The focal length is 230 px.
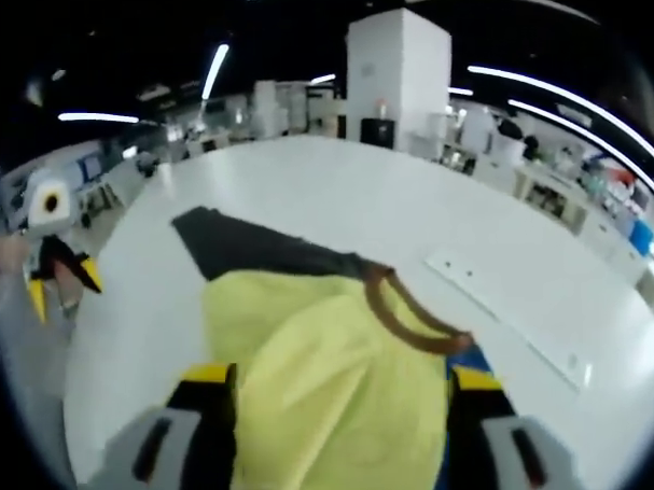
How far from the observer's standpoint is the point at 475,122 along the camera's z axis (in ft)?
5.20

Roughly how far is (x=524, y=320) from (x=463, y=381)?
8.21 inches

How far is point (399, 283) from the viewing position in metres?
0.25

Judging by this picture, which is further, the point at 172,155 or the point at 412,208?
the point at 172,155

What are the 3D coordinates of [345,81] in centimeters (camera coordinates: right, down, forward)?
(22.9, -241.0, 266.6)

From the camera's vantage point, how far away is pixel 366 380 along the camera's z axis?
15.7 cm

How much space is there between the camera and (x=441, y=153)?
2.62 metres

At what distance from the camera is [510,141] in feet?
4.53

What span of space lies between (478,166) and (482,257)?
1.98 m

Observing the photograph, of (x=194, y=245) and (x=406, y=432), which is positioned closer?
(x=406, y=432)

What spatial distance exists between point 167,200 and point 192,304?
1.759 ft

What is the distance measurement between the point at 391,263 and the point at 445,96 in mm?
3178

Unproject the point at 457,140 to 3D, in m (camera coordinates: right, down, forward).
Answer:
(1.377, -1.164, 1.960)

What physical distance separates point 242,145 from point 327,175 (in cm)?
105.0

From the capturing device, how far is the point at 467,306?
8.52 inches

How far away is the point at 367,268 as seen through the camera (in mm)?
272

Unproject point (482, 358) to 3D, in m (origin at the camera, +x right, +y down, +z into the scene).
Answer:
(0.146, 0.104, 0.156)

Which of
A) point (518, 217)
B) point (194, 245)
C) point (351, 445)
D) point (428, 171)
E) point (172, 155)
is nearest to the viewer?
point (351, 445)

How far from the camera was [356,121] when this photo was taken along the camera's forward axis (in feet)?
9.00

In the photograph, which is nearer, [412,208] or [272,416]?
[272,416]

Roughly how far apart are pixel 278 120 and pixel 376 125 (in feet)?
11.98

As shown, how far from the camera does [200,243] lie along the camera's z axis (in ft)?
1.15

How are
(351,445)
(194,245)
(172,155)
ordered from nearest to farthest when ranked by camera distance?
(351,445), (194,245), (172,155)
